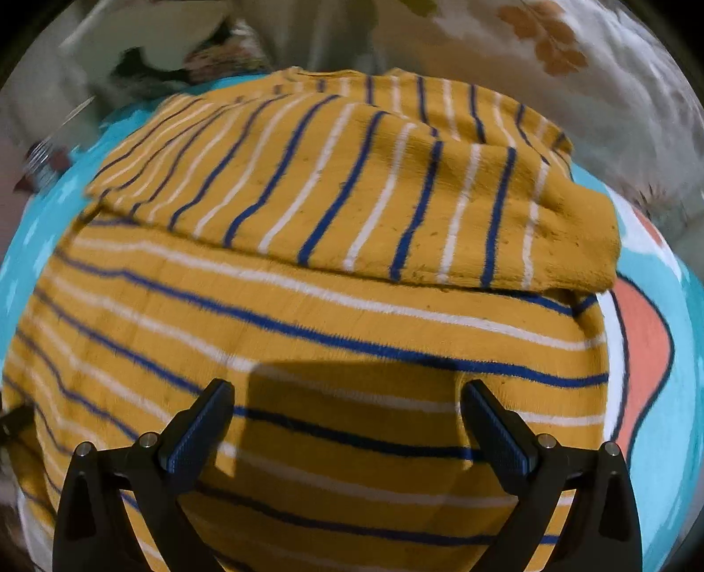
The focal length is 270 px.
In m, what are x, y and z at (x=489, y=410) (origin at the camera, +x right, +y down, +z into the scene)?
(0.046, 0.041, 0.076)

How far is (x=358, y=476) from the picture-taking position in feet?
0.265

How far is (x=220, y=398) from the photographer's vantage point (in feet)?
0.264

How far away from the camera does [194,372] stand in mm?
95

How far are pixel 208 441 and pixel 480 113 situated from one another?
0.240 m

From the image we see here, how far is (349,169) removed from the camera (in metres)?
0.130

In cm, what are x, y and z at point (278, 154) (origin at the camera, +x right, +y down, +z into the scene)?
(-4.0, -7.2, 13.5)

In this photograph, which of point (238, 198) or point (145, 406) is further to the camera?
point (238, 198)

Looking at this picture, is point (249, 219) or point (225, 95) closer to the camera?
point (249, 219)

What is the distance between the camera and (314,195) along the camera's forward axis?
0.125 metres

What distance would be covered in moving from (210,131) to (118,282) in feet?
0.385

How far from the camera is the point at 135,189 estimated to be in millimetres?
136

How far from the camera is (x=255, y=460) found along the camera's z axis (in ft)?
0.270

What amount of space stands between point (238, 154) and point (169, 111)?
0.549ft

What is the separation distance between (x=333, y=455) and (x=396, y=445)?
0.023 meters

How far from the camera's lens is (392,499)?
76mm

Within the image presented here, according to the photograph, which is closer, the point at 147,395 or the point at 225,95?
the point at 147,395

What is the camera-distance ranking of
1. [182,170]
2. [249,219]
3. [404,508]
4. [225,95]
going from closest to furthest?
[404,508], [249,219], [182,170], [225,95]

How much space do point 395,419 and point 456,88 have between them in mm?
230

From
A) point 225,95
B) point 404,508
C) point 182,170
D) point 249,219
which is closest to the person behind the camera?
point 404,508

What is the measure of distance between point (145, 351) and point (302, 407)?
0.254 ft

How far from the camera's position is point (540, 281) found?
0.334 ft

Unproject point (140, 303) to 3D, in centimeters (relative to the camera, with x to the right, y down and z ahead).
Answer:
(-10.3, 0.7, 10.4)
